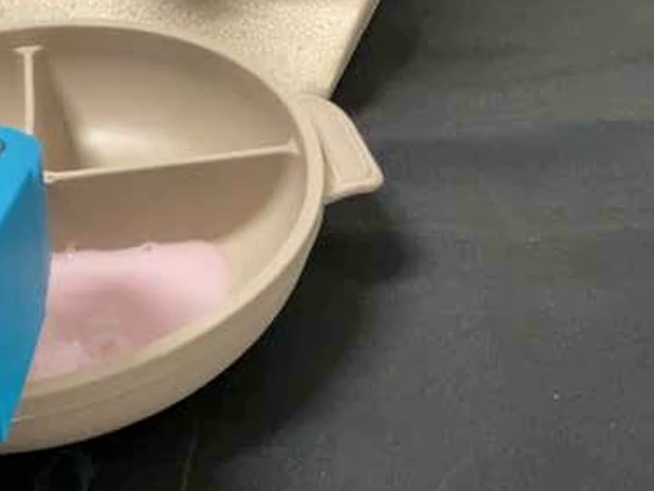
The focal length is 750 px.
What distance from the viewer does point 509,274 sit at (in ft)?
0.844

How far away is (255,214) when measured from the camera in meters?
0.244

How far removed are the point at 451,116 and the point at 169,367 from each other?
191mm

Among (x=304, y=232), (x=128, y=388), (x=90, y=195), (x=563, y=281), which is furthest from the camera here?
(x=563, y=281)

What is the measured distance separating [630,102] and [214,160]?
0.623 ft

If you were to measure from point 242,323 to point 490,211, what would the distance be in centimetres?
12.9

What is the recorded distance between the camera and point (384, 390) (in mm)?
222

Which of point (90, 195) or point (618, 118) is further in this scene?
point (618, 118)

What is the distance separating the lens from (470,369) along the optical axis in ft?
0.751

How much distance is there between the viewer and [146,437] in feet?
0.681

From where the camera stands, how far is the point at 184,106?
27.3cm

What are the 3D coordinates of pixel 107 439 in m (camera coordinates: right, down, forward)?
(-0.062, 0.055, 0.207)

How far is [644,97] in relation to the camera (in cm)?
33.1

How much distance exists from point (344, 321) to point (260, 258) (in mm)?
34

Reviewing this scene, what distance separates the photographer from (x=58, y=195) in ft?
0.736

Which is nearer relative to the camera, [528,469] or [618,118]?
[528,469]

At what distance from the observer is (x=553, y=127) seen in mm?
316

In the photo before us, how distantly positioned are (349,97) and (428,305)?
12.0 cm

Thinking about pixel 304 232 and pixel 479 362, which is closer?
pixel 304 232

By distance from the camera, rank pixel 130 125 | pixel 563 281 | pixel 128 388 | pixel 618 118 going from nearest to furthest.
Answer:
pixel 128 388, pixel 563 281, pixel 130 125, pixel 618 118

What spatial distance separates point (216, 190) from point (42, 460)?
0.095 meters

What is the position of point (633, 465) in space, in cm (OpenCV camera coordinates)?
(8.1, 5.9, 20.8)

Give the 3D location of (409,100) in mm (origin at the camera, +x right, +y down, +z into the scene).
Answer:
(35, -62, 328)
